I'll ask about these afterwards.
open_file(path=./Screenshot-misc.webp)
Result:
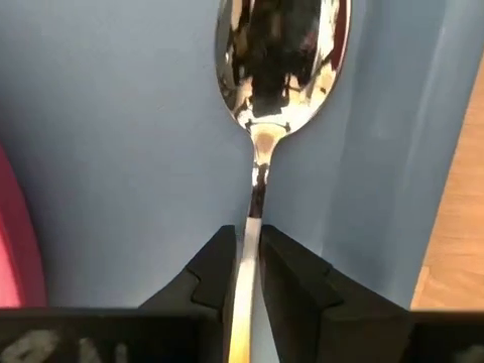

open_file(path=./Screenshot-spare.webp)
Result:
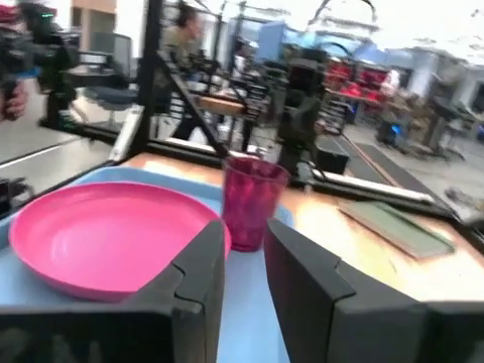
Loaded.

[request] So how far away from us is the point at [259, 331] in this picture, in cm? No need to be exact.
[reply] Looks like 32 cm.
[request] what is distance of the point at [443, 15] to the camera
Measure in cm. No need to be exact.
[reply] Somewhere near 490 cm.
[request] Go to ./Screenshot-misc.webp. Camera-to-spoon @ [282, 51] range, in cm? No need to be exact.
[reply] Somewhere near 8 cm.
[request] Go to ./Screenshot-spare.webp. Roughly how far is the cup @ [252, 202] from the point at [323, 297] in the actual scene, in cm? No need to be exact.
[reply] Roughly 36 cm in a straight line.
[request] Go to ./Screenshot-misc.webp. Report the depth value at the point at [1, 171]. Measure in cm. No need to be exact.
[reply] It's about 9 cm away.
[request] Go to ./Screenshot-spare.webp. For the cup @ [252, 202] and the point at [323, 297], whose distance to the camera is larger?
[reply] The more distant is the cup @ [252, 202].
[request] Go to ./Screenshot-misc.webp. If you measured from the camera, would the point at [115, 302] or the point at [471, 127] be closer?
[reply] The point at [471, 127] is in front.
